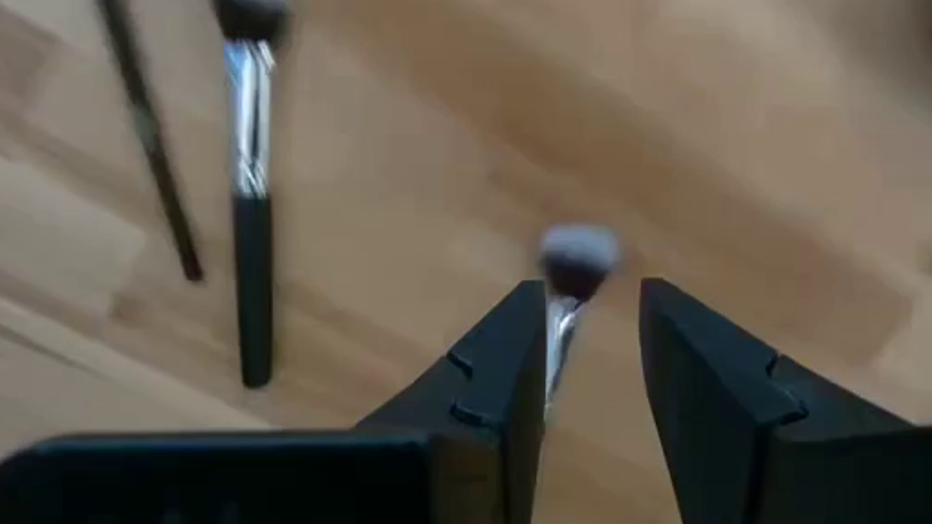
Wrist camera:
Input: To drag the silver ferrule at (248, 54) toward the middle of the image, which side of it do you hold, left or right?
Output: right
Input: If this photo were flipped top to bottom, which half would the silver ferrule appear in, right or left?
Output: left
